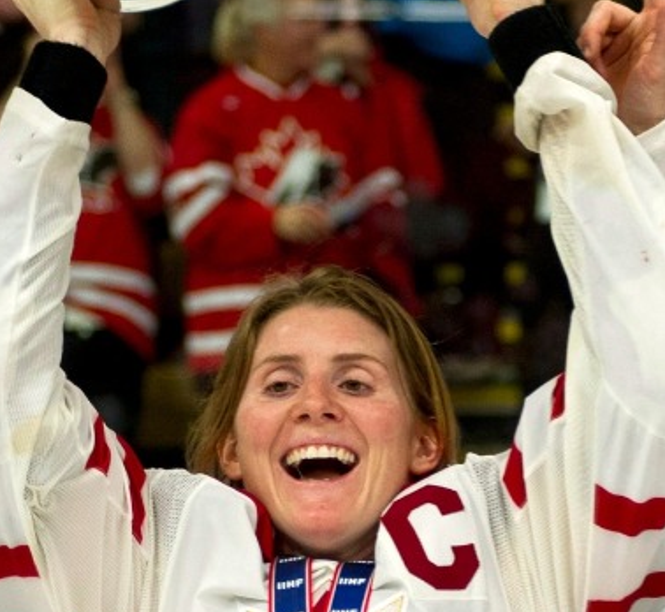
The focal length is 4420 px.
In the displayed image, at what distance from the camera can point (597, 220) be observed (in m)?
3.75

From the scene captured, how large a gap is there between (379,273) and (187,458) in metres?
3.15

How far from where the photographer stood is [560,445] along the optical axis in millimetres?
3924

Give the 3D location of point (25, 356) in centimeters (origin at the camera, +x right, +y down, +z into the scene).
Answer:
(-27, 4, 383)

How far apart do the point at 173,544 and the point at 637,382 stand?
0.55 metres

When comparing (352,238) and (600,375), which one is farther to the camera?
(352,238)

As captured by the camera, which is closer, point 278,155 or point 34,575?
point 34,575

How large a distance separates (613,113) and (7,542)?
65 centimetres

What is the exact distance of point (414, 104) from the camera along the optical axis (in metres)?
8.12

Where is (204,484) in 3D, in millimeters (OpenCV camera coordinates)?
(-120, 168, 4158)

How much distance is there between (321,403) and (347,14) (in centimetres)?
404

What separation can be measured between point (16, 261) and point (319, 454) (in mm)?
429

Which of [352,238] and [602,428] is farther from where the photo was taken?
[352,238]

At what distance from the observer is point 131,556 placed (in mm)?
4001

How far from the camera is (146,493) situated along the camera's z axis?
414 centimetres

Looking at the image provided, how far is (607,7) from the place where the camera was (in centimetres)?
401

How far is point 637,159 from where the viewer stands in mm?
3835

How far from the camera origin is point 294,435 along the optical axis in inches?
164

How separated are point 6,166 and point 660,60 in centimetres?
62

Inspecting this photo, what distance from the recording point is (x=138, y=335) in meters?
8.05

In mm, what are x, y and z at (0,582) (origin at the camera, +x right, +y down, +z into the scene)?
(-295, 247, 3932)
